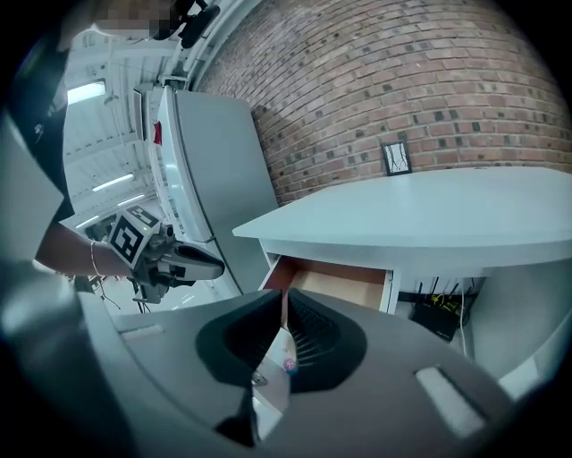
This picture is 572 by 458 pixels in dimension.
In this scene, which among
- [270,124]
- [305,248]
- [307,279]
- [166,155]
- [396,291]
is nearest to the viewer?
[396,291]

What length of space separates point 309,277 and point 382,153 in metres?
0.62

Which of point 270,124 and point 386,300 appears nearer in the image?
point 386,300

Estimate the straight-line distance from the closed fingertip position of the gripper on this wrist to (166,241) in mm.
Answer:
222

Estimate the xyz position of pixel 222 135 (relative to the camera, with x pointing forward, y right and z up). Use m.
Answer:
(0.625, -0.349, 0.498)

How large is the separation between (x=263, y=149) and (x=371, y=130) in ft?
2.35

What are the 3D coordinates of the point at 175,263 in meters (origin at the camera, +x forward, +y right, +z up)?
(0.166, -0.164, -0.057)

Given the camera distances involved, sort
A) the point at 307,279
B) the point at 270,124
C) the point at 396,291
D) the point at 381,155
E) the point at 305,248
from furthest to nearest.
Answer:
the point at 270,124, the point at 381,155, the point at 307,279, the point at 305,248, the point at 396,291

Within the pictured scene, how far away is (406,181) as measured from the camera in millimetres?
314

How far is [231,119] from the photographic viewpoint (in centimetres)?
65.7

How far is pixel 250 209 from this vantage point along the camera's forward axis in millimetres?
775

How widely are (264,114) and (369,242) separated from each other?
3.463ft

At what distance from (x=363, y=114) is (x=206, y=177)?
2.638 feet

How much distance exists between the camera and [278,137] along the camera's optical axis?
31.33 inches

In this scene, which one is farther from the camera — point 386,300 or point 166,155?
point 166,155

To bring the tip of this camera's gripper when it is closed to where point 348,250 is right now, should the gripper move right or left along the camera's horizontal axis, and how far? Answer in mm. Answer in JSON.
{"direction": "right", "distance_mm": 109}

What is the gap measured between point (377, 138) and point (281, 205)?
748mm

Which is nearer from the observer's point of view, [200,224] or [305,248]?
[305,248]

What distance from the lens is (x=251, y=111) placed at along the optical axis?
82.5cm

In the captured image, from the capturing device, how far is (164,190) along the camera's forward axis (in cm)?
115.1

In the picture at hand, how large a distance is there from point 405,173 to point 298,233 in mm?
607

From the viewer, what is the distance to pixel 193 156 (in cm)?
52.4

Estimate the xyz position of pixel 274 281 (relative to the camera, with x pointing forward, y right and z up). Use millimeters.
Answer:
(376, -30, -163)

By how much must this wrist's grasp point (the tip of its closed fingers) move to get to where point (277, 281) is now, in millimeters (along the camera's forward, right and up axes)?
(277, -16, -113)

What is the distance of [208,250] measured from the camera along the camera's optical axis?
583 mm

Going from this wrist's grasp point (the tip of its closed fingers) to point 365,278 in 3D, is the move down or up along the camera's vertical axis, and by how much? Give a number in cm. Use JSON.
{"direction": "down", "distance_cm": 7.8}

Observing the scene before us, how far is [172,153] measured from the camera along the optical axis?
1.571 feet
